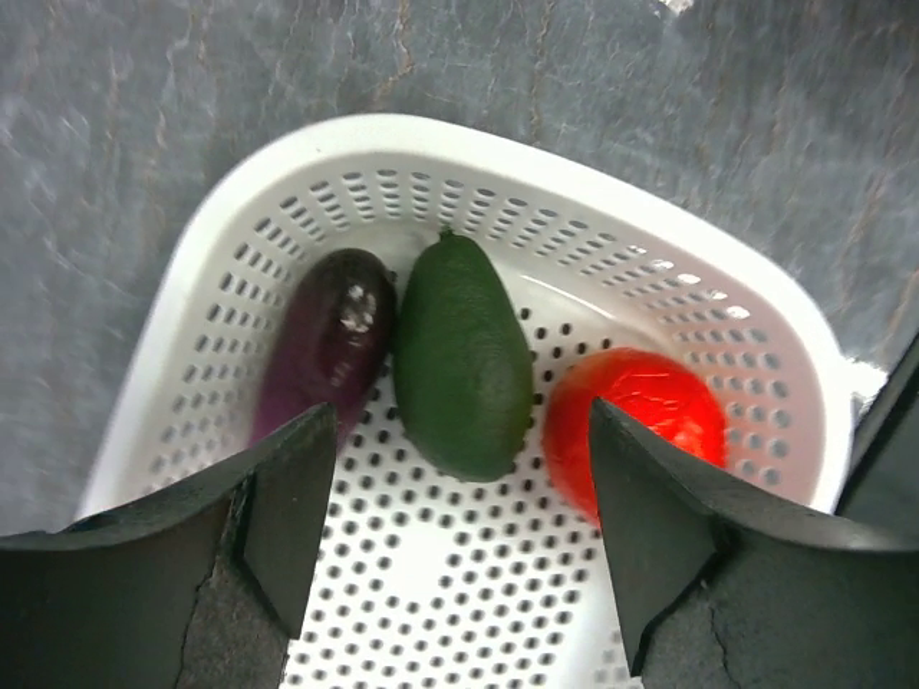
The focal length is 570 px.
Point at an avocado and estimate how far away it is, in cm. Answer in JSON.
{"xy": [461, 352], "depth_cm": 20.7}
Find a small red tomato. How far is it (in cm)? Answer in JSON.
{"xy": [649, 386], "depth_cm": 21.5}
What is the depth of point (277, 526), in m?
0.10
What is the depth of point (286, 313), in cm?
22.6
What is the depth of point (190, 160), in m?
0.25
